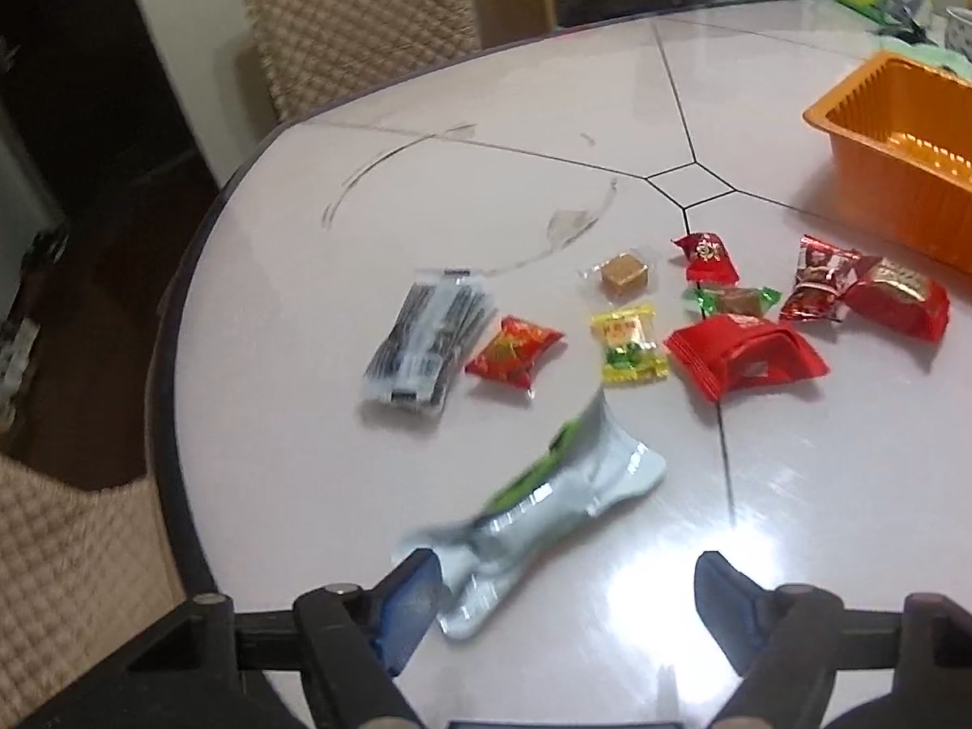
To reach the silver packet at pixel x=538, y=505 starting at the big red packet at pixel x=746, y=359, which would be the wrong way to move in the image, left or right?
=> right
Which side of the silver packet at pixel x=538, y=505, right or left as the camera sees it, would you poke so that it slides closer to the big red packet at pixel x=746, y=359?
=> left
